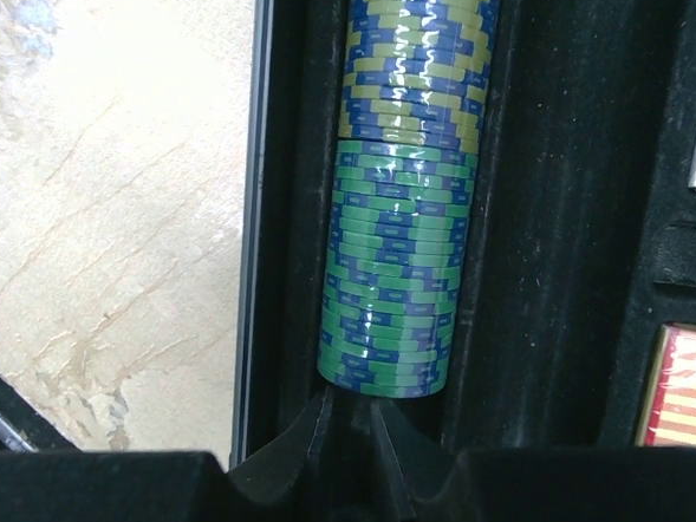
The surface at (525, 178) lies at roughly 0.148m from the camera.
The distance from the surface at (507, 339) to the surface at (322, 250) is 0.063m.
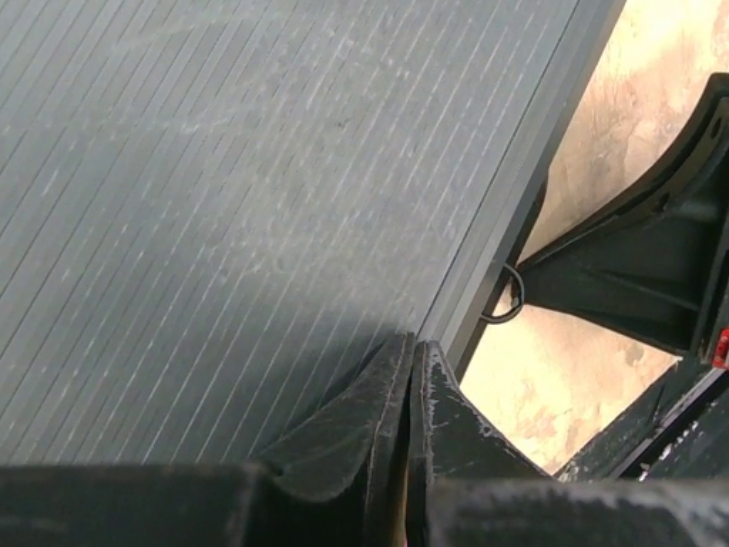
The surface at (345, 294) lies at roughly 0.144m from the camera.
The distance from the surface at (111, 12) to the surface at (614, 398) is 0.291m.
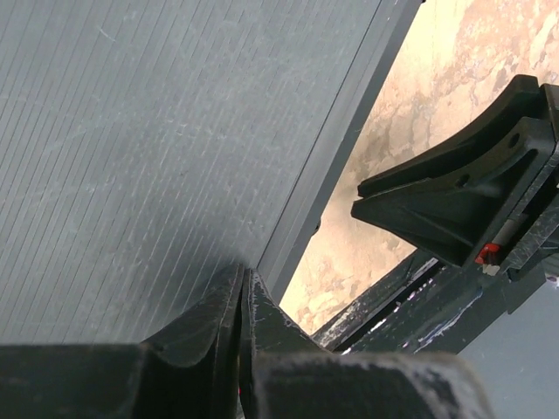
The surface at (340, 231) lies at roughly 0.327m from the camera.
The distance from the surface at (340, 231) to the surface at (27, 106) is 0.250m.
